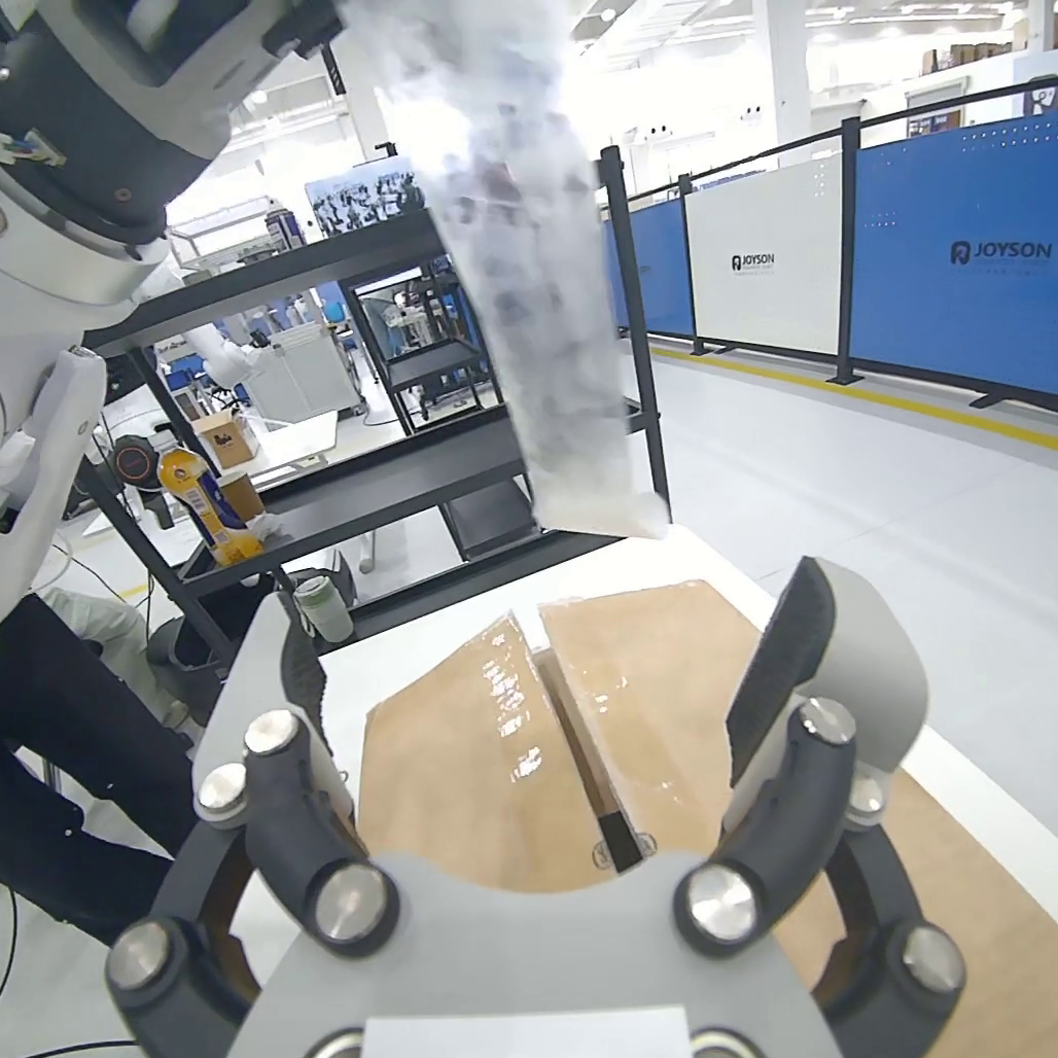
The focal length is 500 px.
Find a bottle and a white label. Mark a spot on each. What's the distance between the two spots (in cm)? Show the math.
Bottle: pixel (184, 473), depth ~ 66.6 cm
White label: pixel (641, 1047), depth ~ 5.4 cm
Offset in the image plane ~ 53.5 cm
Depth offset = 66.6 - 5.4 = 61.2 cm
Straight-line distance = sqrt(offset in the image plane**2 + depth offset**2) = sqrt(53.5**2 + 61.2**2) = 81.3 cm
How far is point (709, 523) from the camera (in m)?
1.722
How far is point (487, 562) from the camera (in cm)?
120.8
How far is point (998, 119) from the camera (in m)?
1.491
